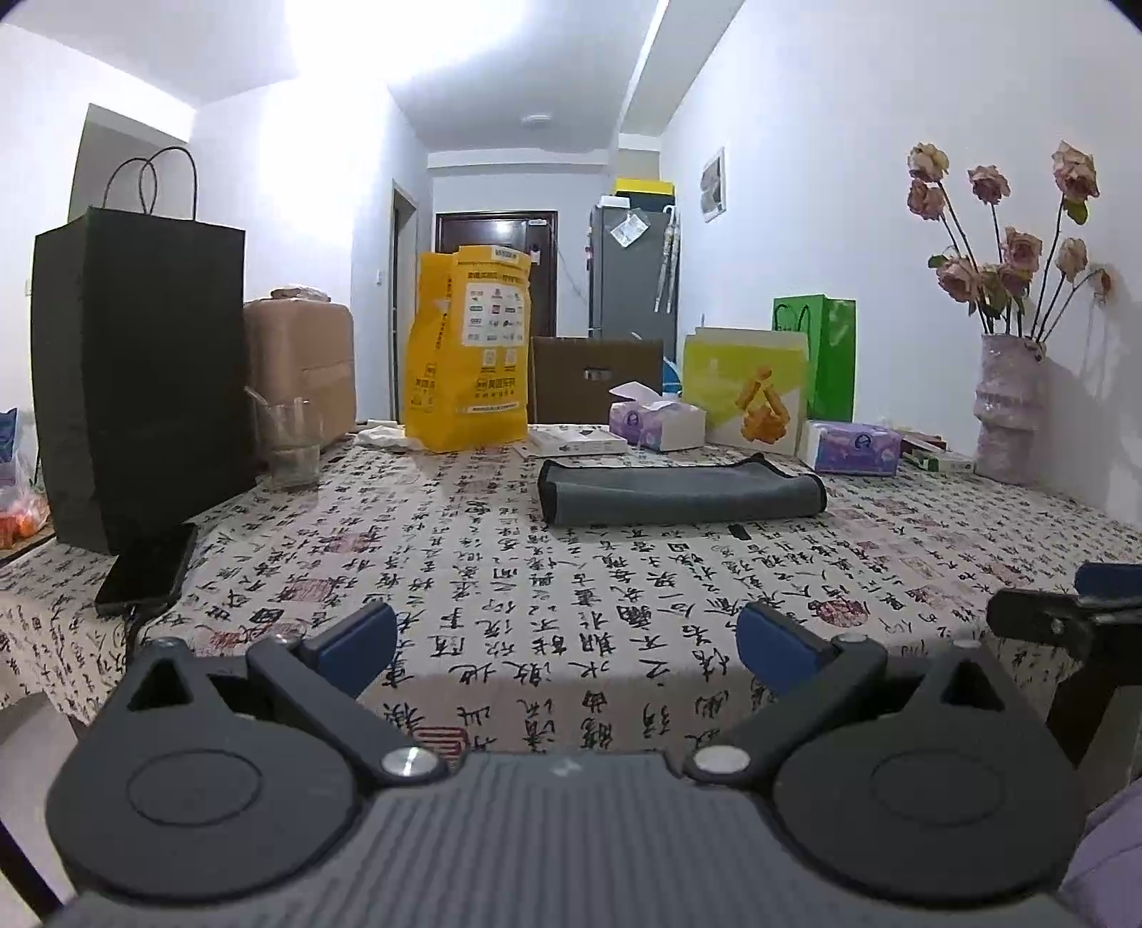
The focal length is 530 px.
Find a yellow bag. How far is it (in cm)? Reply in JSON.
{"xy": [467, 349], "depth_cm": 73.5}
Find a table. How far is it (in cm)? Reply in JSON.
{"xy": [499, 571], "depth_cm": 38.9}
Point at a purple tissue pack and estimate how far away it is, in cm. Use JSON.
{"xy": [851, 447], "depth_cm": 66.3}
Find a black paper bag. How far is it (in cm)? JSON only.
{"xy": [138, 371], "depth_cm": 37.2}
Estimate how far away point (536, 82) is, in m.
2.864
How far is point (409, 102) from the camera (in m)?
3.049
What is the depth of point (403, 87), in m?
2.791
